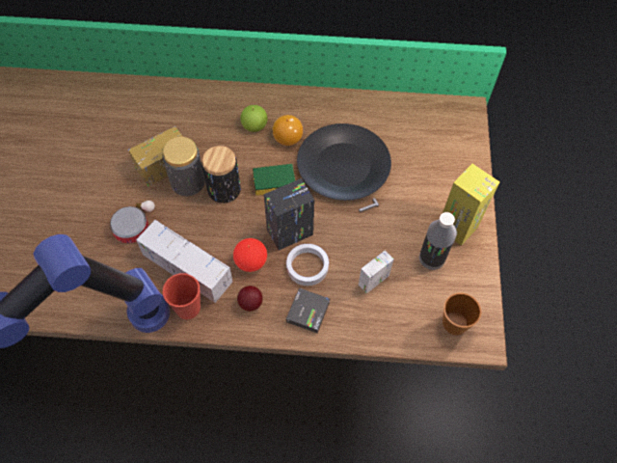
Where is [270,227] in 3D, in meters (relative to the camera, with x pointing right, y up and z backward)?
(-0.088, 0.010, -1.508)

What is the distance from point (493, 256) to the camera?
153.4 cm

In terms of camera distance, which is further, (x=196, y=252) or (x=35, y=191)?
(x=35, y=191)

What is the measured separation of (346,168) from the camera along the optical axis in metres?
1.65

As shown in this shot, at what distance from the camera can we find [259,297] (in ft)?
4.68

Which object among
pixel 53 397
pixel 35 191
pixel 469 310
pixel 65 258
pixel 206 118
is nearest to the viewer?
pixel 65 258

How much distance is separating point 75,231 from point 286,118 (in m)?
0.58

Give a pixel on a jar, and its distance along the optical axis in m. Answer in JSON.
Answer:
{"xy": [221, 174], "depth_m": 1.490}

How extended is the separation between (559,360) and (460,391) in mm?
360

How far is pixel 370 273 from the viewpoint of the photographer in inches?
55.68

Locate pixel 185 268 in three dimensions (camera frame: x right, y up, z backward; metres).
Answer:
(-0.267, -0.081, -1.427)

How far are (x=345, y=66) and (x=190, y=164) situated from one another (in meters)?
0.51

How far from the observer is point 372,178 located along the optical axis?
1626 mm

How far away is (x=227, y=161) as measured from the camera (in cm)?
149.6

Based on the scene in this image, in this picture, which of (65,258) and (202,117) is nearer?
(65,258)

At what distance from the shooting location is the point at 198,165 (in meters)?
1.53

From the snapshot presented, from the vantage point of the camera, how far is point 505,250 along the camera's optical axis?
7.842 ft

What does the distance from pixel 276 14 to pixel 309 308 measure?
6.327 feet
